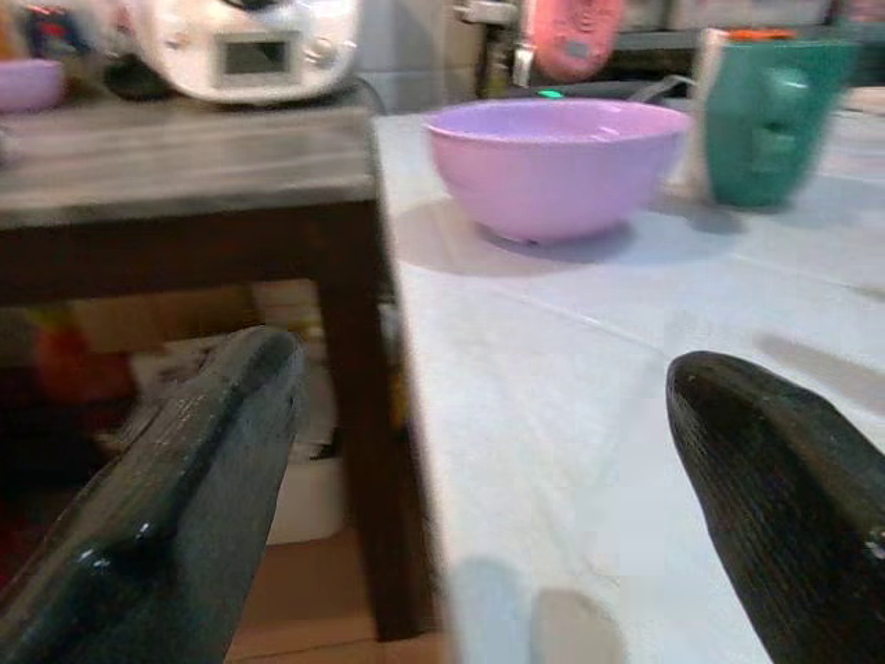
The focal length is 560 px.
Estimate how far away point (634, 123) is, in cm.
34.2
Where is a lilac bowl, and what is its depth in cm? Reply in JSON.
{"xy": [556, 165], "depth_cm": 25.7}
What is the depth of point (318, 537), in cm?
100.7
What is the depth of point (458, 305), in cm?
26.0
